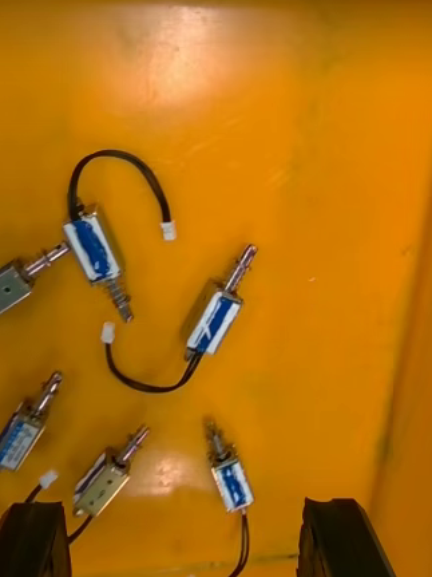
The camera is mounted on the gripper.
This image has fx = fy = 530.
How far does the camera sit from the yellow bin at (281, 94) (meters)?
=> It's roughly 0.217 meters from the lens.
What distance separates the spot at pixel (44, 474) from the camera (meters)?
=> Its depth is about 0.264 meters.
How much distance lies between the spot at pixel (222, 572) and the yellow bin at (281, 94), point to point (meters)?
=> The distance is about 0.267 meters.
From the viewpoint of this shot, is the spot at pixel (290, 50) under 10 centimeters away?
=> No.
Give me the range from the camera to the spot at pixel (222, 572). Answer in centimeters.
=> That's 31.4 centimeters.
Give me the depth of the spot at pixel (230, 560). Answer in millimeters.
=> It's about 316 millimeters away.
